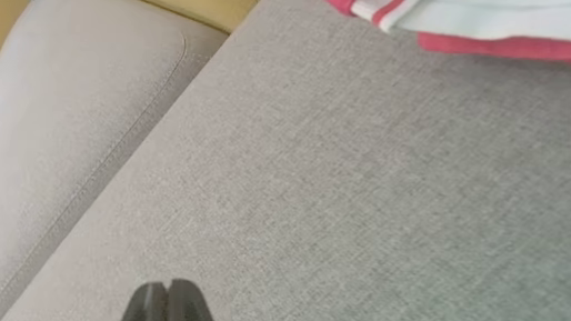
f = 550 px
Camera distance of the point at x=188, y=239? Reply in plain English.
From where the picture was taken, the point at x=188, y=239 is about 0.254 m away.
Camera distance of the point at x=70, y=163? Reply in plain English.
By my estimate, the point at x=70, y=163 is 0.605 m from the camera.
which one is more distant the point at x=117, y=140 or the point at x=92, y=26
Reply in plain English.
Of the point at x=117, y=140 and the point at x=92, y=26, the one with the larger depth is the point at x=92, y=26.
